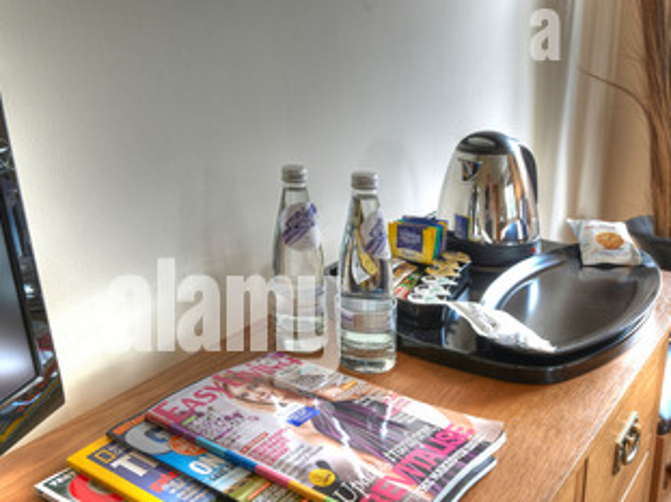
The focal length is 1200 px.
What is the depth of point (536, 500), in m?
1.16
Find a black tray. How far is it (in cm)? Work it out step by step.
Pixel: (544, 317)
Edge pixels: (402, 350), (659, 289)
Size in pixels = √((659 − 402)² + (350 − 289)²) = 264 px
Actual size ≈ 31.8 cm
Depth = focal length × actual size ÷ size in pixels = 1200 × 31.8 ÷ 264 = 144.5 cm
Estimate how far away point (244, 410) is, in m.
1.25
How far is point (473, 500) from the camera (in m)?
1.16
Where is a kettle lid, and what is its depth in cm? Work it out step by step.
Pixel: (488, 143)
Edge pixels: (460, 143), (516, 143)
Size in pixels = 516 − 460 = 56 px
Actual size ≈ 7.6 cm
Depth = focal length × actual size ÷ size in pixels = 1200 × 7.6 ÷ 56 = 162.9 cm
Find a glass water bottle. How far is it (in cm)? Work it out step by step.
Pixel: (365, 283)
Edge pixels: (363, 173), (367, 371)
Size in pixels = √((367 − 363)² + (371 − 173)²) = 198 px
Actual size ≈ 22.6 cm
Depth = focal length × actual size ÷ size in pixels = 1200 × 22.6 ÷ 198 = 137.0 cm
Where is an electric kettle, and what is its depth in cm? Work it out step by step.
Pixel: (490, 201)
Edge pixels: (486, 132), (495, 266)
Size in pixels = √((495 − 486)² + (266 − 132)²) = 134 px
Actual size ≈ 18.1 cm
Depth = focal length × actual size ÷ size in pixels = 1200 × 18.1 ÷ 134 = 162.1 cm
